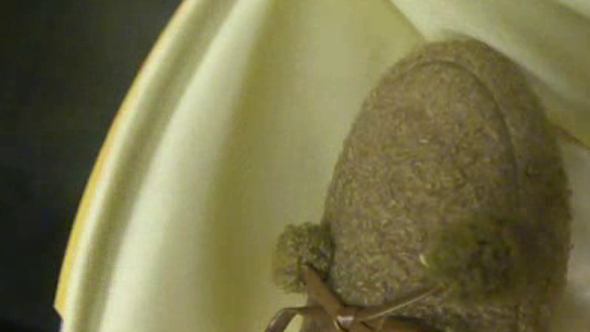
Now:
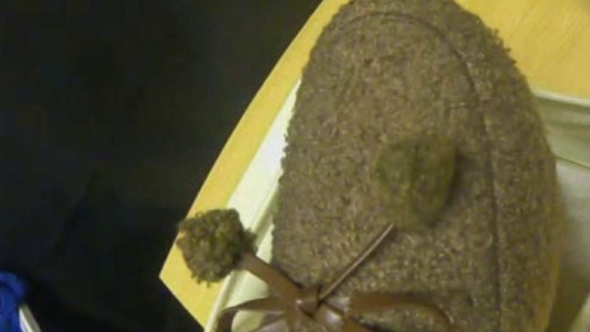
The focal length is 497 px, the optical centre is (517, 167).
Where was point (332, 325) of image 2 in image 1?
moved
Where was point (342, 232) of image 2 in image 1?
moved
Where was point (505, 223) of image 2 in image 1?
moved
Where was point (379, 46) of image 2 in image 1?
moved
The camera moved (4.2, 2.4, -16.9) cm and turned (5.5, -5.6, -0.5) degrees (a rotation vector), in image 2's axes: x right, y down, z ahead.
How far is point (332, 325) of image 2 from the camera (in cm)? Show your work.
In image 1: it moved, so can't triangulate
Depth: about 11.3 cm
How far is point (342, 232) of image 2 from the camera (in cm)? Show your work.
In image 1: it moved, so can't triangulate
Depth: about 12.3 cm
